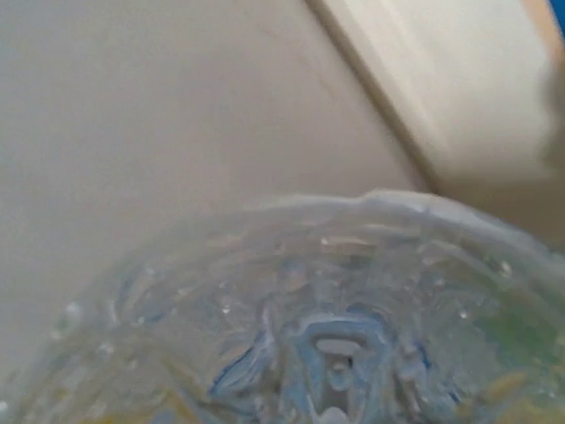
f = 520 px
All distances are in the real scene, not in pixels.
direct distance point (x=532, y=78)–point (x=458, y=114): 0.06 m.
front-most of point (x=37, y=250), point (x=458, y=114): Point (x=37, y=250).
point (x=532, y=78) depth: 0.31 m.
point (x=24, y=217) depth (from camera): 0.23 m.
